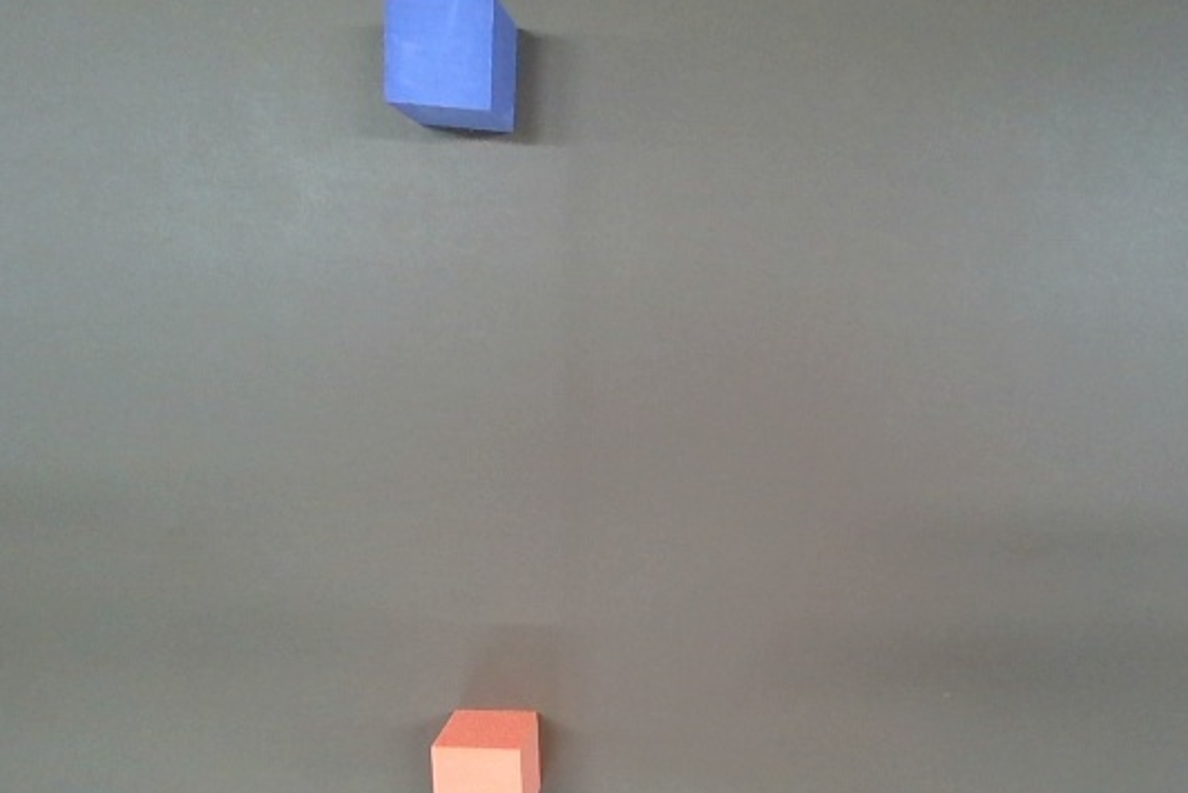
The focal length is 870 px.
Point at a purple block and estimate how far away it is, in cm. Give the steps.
Position in the image: (449, 54)
Endpoints: (384, 55), (516, 60)
Apparent size = sqrt((516 - 384)^2 + (60 - 55)^2) = 132 px
Physical size: about 7.4 cm
Depth = focal length * physical size / apparent size = 870 * 7.4 / 132 = 48.8 cm
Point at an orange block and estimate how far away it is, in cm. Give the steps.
Position in the image: (485, 774)
Endpoints: (432, 771), (541, 771)
Apparent size = 541 - 432 = 109 px
Physical size: about 7.6 cm
Depth = focal length * physical size / apparent size = 870 * 7.6 / 109 = 60.7 cm
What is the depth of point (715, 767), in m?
0.633
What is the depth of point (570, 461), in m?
0.583
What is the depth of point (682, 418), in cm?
57.5
